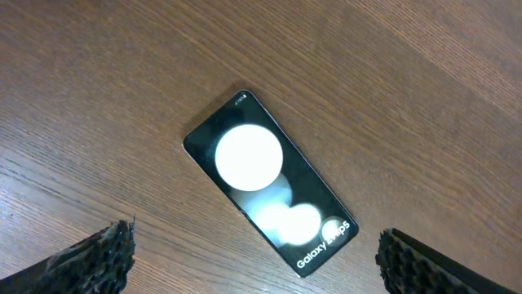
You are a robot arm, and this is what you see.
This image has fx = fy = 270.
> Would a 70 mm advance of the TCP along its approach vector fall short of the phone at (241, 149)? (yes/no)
Yes
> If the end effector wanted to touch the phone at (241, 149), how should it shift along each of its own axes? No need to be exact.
Shift 16 mm to the left, 28 mm down and 129 mm forward.
